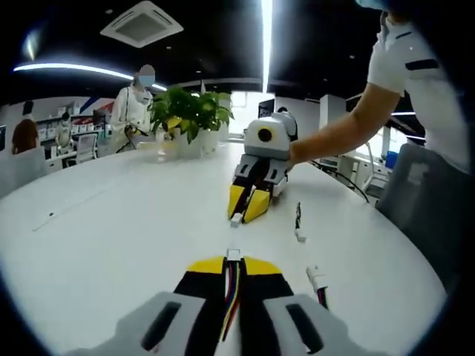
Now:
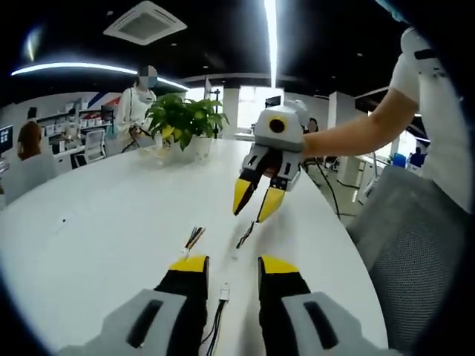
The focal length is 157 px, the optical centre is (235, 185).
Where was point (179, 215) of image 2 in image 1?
[206, 201]
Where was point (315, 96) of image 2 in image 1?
[306, 100]
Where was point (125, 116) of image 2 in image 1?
[120, 116]
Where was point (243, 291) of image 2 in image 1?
[328, 272]
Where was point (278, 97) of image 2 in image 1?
[272, 100]
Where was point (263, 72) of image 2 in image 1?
[255, 76]
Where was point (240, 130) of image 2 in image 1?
[232, 135]
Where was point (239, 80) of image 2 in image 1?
[231, 85]
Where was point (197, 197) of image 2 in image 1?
[219, 184]
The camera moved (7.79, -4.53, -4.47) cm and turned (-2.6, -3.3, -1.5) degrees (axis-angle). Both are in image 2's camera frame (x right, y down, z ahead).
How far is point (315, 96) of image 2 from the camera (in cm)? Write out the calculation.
In image 1: (306, 100)
Lens distortion: too large to triangulate
Estimated depth ≈ 447.4 cm
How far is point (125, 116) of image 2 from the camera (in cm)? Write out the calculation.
In image 1: (120, 116)
Lens distortion: too large to triangulate
Estimated depth ≈ 104.1 cm
